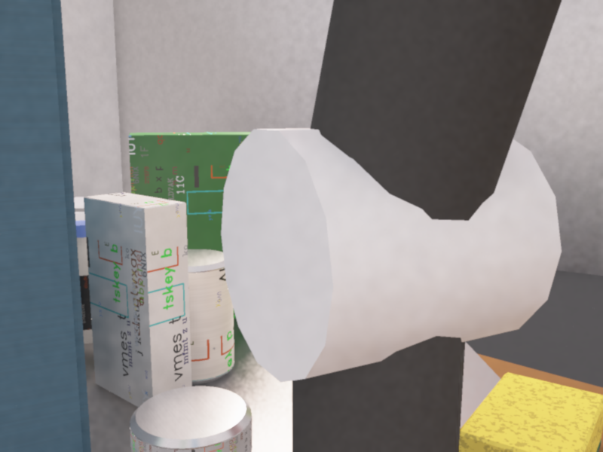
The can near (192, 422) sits 41.5 centimetres from the camera.
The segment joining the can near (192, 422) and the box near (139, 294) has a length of 11.7 centimetres.
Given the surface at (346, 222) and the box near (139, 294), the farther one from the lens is the box near (139, 294).
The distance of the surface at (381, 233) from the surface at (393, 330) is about 3.9 centimetres.
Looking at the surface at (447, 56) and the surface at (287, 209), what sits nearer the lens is the surface at (447, 56).
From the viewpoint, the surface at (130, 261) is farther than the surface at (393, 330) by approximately 25.5 centimetres.
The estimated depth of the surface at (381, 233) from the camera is 21.6 centimetres.
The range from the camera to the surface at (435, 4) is 19.2 centimetres.
